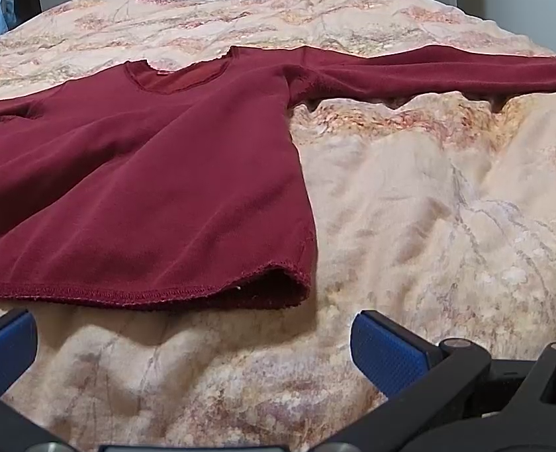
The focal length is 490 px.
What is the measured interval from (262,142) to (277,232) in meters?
0.114

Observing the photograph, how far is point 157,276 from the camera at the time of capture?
0.272 meters

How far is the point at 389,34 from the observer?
2.465ft

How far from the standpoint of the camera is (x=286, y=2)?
1270 mm

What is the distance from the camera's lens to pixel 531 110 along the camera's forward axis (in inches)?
16.95

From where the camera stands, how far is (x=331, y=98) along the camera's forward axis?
1.721 ft

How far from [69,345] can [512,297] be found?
0.778 feet

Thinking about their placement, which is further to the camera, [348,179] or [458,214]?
[348,179]

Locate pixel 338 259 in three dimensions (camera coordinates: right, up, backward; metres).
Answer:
(0.035, -0.019, -0.285)

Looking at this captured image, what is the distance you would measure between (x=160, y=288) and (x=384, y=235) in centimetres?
13.5

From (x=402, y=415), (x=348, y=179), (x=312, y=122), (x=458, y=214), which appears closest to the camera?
(x=402, y=415)

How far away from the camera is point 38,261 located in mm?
280

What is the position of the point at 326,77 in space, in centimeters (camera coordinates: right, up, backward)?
(5.6, 16.0, -52.2)

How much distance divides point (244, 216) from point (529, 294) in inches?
6.92

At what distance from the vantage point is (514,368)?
0.088 m

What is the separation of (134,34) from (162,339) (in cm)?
112.8

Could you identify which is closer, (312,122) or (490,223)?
(490,223)

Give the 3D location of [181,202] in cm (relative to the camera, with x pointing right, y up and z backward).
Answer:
(-6.4, 1.6, -32.2)

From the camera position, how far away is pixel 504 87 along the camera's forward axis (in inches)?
19.19

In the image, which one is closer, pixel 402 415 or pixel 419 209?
pixel 402 415

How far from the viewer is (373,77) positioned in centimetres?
52.0

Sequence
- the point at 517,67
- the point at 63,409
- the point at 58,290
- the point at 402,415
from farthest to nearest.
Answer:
the point at 517,67 > the point at 58,290 > the point at 63,409 > the point at 402,415

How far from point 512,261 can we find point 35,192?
1.070ft
